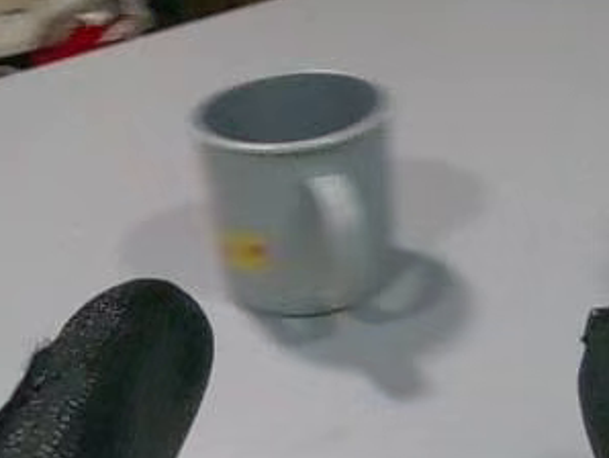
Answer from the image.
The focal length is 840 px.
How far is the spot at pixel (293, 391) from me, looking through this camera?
about 12 inches
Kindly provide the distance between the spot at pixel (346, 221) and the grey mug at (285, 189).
about 1 inch
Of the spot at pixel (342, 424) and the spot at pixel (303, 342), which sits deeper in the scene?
the spot at pixel (303, 342)
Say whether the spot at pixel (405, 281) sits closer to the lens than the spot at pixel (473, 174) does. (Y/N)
Y
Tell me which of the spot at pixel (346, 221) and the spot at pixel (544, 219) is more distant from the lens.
the spot at pixel (544, 219)
